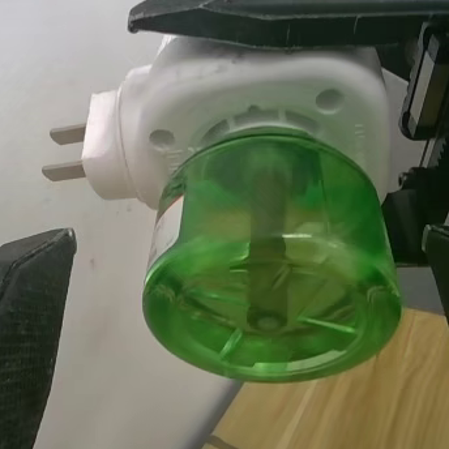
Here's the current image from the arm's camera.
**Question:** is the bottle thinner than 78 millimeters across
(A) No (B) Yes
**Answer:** (B)

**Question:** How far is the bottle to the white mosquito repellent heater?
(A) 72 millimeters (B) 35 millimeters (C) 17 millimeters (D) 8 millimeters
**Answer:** (B)

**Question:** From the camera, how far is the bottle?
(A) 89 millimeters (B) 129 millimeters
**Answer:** (A)

